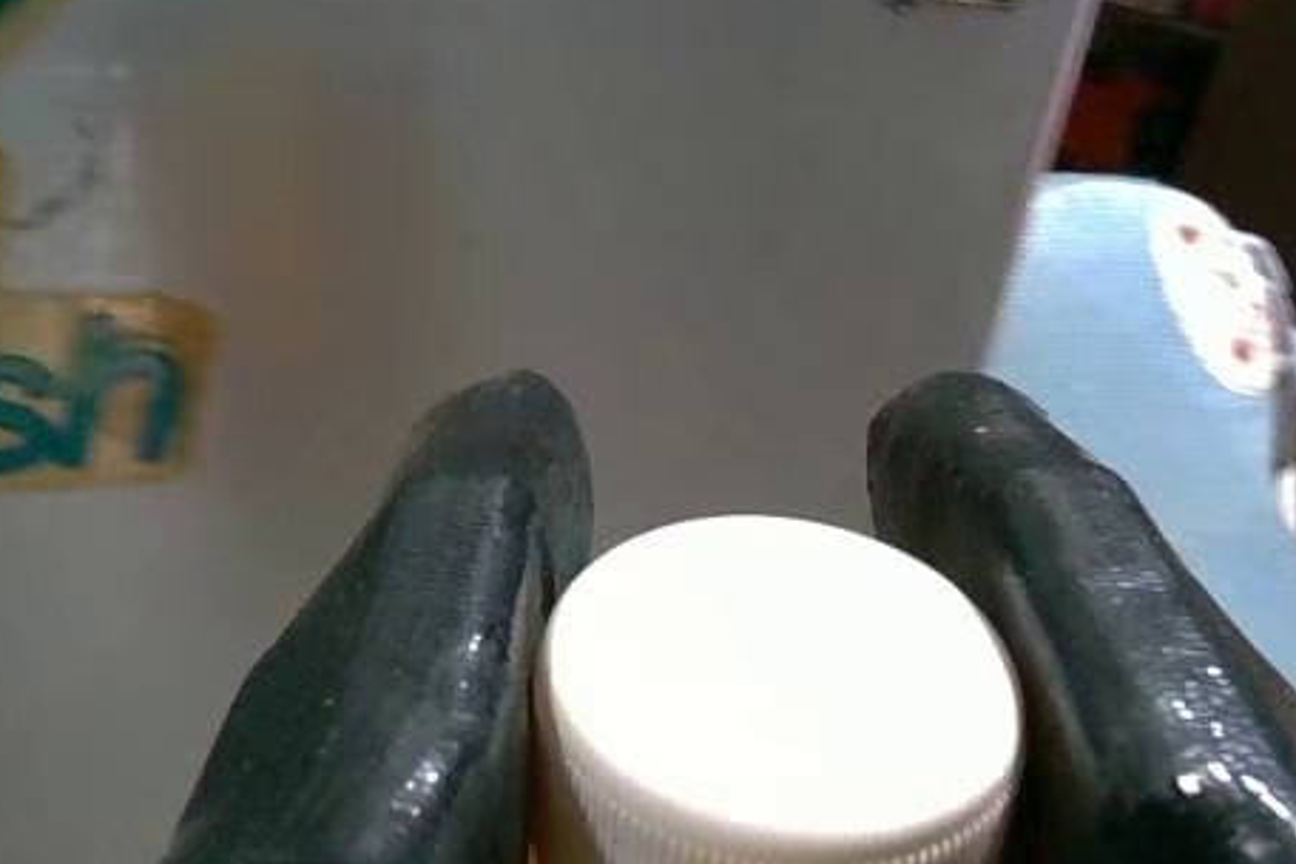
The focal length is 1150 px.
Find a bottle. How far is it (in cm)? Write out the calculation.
Location: (765, 777)
Opposite edges: (535, 778), (1013, 794)
Size in pixels = √((1013 − 535)² + (794 − 778)²) = 478 px
Physical size ≈ 2.6 cm
Distance = focal length × physical size ÷ size in pixels = 1150 × 2.6 ÷ 478 = 6.3 cm
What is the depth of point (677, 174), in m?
0.29
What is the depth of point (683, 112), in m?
0.28
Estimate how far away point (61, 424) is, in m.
0.24
